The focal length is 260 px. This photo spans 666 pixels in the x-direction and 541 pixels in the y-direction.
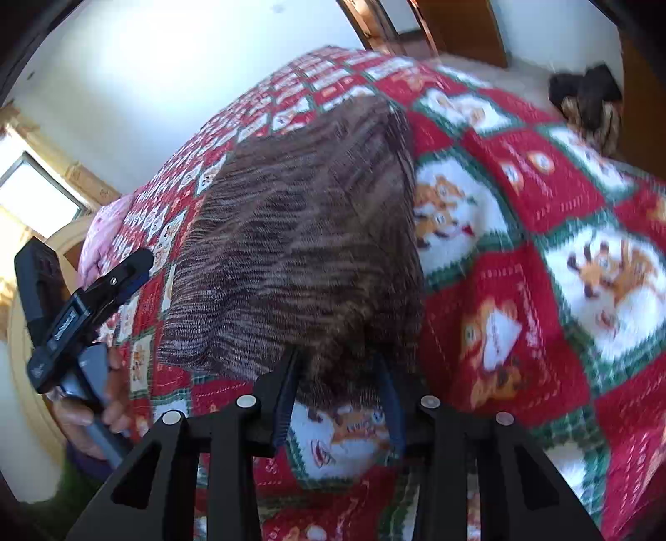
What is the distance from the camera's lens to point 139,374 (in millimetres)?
250

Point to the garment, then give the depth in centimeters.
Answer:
(299,233), 14.4 centimeters

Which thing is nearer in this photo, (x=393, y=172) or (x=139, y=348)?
(x=393, y=172)

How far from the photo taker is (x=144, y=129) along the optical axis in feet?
4.955

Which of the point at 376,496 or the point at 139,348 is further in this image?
the point at 139,348

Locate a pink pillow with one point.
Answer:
[100, 233]

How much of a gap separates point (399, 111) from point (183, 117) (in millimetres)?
2390

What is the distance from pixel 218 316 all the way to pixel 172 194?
1.854 ft

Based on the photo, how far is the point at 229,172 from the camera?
0.218 meters

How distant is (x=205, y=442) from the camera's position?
60 millimetres

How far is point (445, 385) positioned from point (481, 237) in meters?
0.080

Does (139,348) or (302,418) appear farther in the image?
(139,348)

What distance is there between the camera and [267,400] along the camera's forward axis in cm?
7.7

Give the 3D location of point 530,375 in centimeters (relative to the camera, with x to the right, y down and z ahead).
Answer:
(8.9, 4.1, 8.6)

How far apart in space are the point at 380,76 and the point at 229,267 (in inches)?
14.82

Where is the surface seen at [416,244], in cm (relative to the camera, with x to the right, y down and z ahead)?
(4.6, -2.4, 14.0)

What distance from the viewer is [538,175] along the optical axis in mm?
119

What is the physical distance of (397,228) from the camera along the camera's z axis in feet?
0.435

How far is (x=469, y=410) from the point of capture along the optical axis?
96mm
